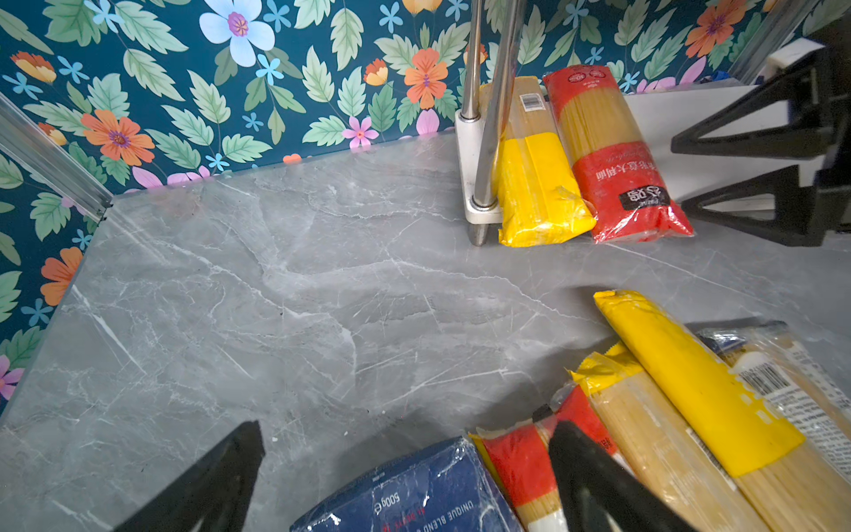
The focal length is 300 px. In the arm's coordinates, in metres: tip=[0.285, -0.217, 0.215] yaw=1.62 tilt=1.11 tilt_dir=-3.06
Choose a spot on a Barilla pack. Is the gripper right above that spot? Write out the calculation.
Barilla pack: pixel (414, 498)
Spot straight below the gripper: (423, 471)
Error right in the picture ≈ -0.007 m
Error up in the picture ≈ -0.014 m
Picture right, in the arm's axes = (cos(yaw), sin(yaw)) = (cos(1.62), sin(1.62)) = (-0.049, 0.999)
Picture up, in the arm's axes = (-sin(yaw), cos(yaw)) = (-0.999, -0.049)
Move = error right * picture right + error up * picture up = -0.007 * (-0.049, 0.999) + (-0.014) * (-0.999, -0.049) = (0.014, -0.006) m
New position = tip + move = (0.285, -0.217) + (0.014, -0.006) = (0.299, -0.223) m
Distance to move = sqrt(0.014^2 + (-0.006)^2) = 0.015 m
Lined up (within 0.02 m)? 0.015 < 0.02, so yes
